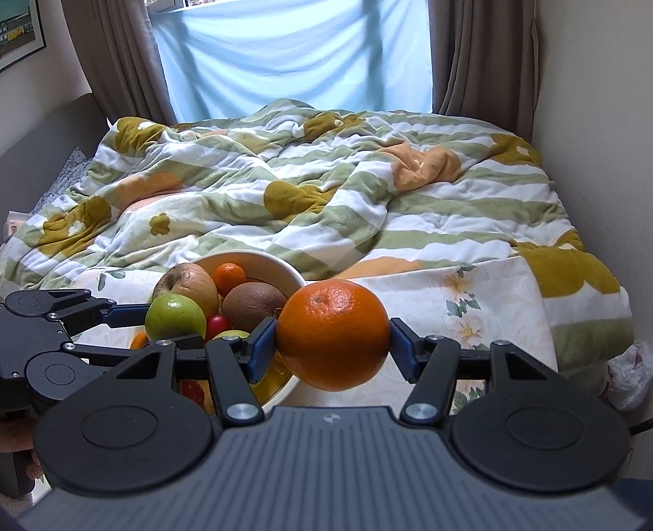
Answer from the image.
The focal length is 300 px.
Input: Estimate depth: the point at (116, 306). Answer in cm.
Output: 18.8cm
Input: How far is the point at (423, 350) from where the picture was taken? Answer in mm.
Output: 98mm
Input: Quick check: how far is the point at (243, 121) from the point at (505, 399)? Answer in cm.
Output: 124.8cm
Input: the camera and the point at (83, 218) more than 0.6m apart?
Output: yes
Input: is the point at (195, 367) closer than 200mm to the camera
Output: yes
